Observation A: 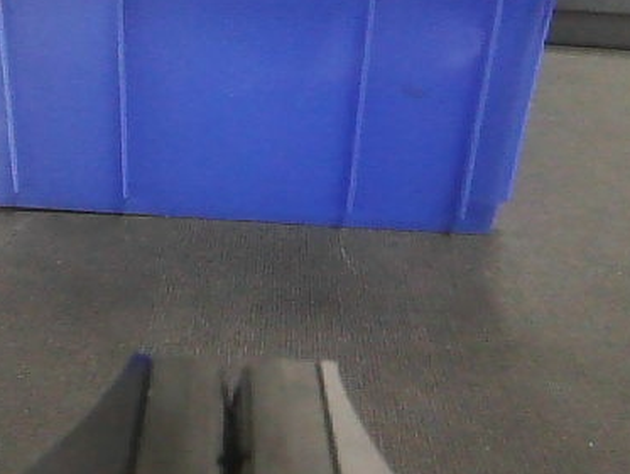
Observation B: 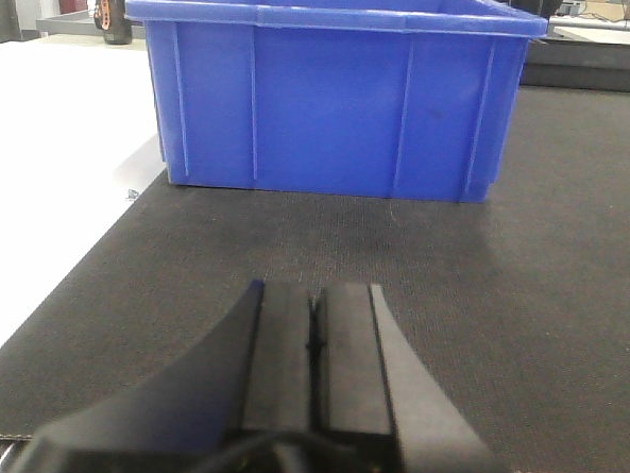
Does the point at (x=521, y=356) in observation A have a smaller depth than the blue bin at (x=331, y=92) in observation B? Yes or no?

yes

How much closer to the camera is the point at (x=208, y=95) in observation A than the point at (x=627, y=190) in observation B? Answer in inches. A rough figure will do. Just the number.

4

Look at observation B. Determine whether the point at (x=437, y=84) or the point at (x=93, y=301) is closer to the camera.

point at (x=93, y=301)

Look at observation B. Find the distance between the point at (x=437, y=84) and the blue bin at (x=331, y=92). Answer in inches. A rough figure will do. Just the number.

4

